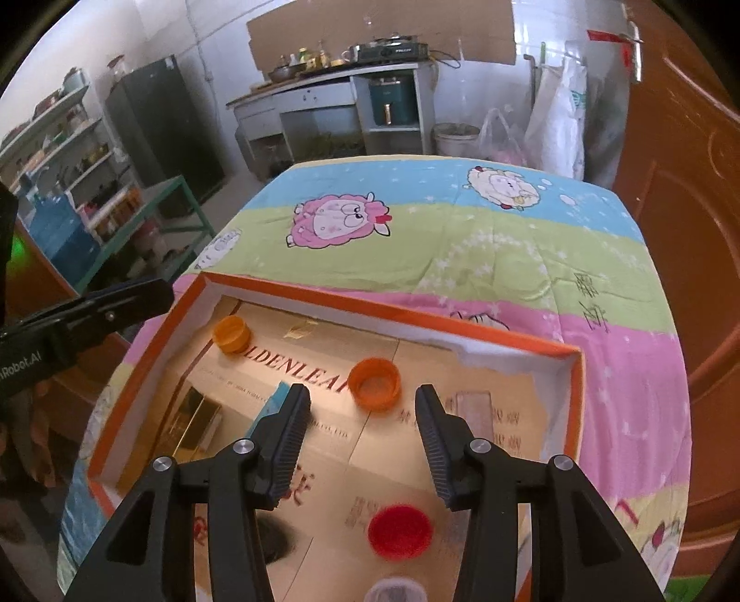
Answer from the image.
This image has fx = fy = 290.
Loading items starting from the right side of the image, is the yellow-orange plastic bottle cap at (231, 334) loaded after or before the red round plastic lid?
after
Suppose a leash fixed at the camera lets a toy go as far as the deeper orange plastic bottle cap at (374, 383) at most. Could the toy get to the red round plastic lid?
yes
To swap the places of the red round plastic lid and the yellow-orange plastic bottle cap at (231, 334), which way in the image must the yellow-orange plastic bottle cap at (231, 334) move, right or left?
right
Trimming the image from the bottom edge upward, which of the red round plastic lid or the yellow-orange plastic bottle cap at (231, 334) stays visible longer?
the yellow-orange plastic bottle cap
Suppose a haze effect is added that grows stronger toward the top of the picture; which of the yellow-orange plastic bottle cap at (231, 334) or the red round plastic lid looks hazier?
the yellow-orange plastic bottle cap
